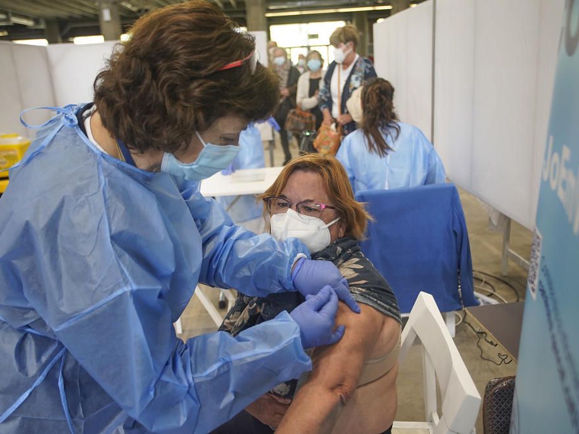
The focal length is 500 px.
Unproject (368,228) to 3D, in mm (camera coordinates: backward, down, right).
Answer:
(-2391, 53, 378)

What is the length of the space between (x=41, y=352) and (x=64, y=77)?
517 centimetres

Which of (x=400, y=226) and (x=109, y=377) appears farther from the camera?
(x=400, y=226)

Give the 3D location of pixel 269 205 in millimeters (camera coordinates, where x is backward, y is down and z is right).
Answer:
(-1554, -34, -60)

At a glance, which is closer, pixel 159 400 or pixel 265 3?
pixel 159 400

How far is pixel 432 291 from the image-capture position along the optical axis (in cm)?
251

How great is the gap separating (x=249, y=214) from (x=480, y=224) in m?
2.21

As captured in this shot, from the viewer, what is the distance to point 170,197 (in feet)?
3.54

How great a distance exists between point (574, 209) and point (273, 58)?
5.88 metres

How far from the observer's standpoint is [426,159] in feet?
9.40

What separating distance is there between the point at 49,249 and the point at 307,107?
515 centimetres

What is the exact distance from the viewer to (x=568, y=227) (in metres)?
0.72

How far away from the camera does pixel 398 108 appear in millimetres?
5481

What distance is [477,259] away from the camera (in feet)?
12.2

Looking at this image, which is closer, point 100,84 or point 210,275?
point 100,84

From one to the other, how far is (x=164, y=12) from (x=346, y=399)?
33.9 inches

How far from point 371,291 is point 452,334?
1.71 meters

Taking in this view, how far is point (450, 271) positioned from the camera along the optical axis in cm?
249

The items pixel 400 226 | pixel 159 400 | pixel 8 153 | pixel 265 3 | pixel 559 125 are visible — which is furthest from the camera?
pixel 265 3

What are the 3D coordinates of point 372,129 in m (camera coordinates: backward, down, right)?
(-2.83, -0.50, 0.47)

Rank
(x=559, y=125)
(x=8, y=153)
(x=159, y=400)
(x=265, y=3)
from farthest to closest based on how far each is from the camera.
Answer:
(x=265, y=3), (x=8, y=153), (x=159, y=400), (x=559, y=125)

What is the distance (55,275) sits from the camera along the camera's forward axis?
852 mm

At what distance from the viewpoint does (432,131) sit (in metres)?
4.06
